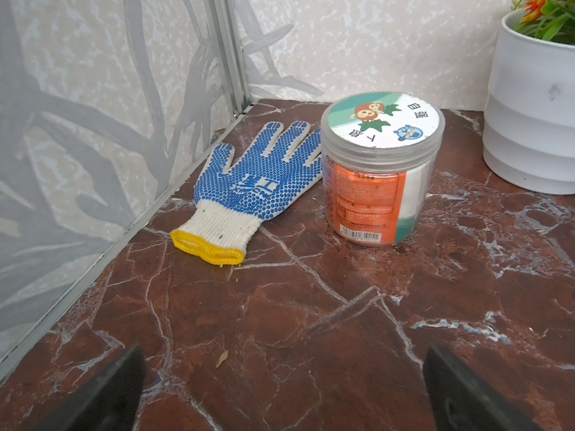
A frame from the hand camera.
1. whether pixel column 222, row 351 is farther from the viewer than pixel column 301, row 61
no
2. Measure pixel column 10, row 323 to pixel column 533, row 158, straight line. Use a full sentence.
Taking depth into account, pixel column 10, row 323 and pixel column 533, row 158 are 46 centimeters apart.
3. From the camera, how far is pixel column 533, row 158? Use a full sentence.
The camera sees pixel column 533, row 158 at a depth of 23 centimeters.
4. Do you think pixel column 10, row 323 or pixel column 125, row 101 is closer to the camera? Use a full sentence.
Pixel column 10, row 323 and pixel column 125, row 101 differ in depth, and the closer of them is pixel column 10, row 323.
5. Okay, pixel column 195, row 363 versus pixel column 3, row 328: which one's closer to the camera? Use a full sentence.
The nearer to the camera, of pixel column 195, row 363 and pixel column 3, row 328, is pixel column 195, row 363.
